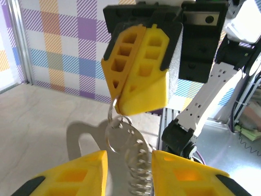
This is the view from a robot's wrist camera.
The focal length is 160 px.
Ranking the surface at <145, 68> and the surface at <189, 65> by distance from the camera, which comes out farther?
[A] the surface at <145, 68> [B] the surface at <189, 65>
B
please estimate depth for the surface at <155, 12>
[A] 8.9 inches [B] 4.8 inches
B
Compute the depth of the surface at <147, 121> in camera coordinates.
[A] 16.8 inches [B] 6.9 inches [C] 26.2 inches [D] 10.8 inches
C
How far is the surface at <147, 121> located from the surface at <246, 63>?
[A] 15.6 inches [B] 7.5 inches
A
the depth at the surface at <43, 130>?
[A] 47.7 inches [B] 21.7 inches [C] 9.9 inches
B
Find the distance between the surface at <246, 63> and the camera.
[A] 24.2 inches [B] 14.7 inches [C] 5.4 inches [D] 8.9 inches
B
